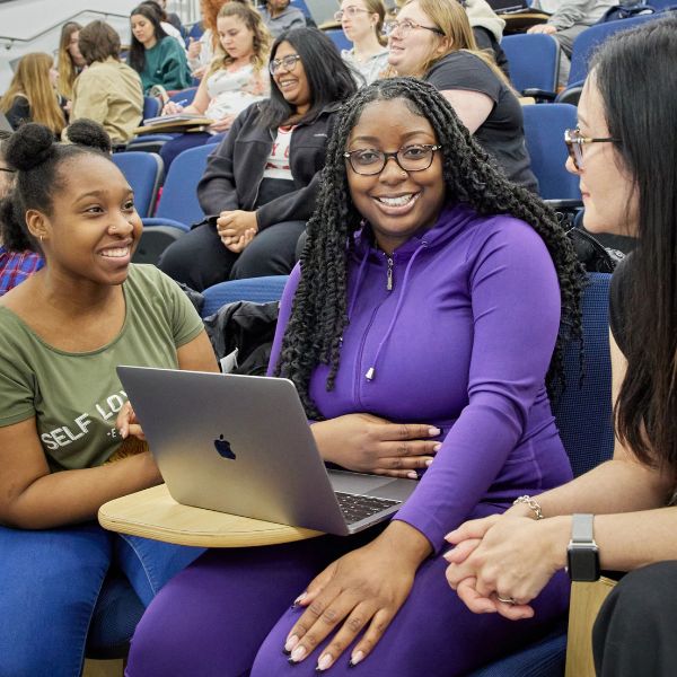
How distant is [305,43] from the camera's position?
3.31 metres

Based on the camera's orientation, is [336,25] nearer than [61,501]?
No

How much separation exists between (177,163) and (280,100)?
86 cm

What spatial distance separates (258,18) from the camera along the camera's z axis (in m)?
4.79

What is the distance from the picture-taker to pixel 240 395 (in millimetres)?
1358

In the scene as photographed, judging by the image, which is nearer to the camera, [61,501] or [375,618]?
[375,618]

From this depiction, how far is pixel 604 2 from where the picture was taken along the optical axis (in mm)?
5551

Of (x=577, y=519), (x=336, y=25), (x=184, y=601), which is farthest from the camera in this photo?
(x=336, y=25)

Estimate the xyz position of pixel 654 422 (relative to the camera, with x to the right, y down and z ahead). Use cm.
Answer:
(41, 11, 130)

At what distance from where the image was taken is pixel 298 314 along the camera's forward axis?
72.2 inches

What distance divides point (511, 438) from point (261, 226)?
6.13ft

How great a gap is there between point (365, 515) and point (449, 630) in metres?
0.20

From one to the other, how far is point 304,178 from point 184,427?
1933mm

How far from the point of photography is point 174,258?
3.27m

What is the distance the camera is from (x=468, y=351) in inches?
64.4

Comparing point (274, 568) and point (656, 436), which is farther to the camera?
point (274, 568)

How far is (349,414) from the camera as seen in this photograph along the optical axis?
5.61ft

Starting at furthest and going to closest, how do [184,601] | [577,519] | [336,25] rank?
[336,25] → [184,601] → [577,519]

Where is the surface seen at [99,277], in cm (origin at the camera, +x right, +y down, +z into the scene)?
(-45, -11, 188)

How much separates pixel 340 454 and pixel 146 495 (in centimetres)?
32

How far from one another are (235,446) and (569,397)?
0.66 m

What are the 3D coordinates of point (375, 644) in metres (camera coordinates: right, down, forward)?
(0.05, 0.41, 1.33)

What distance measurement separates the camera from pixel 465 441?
1.48 meters
